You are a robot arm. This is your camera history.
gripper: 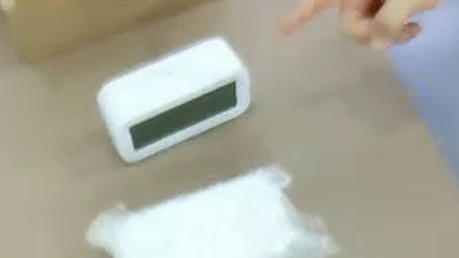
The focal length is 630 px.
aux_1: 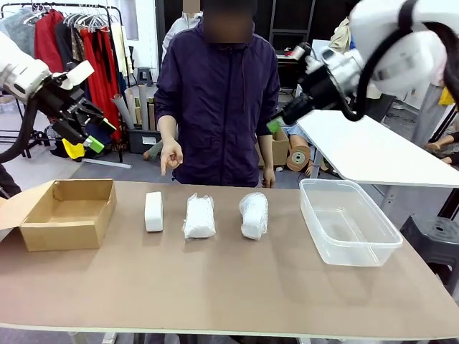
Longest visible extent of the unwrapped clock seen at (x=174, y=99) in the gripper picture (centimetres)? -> 14 cm
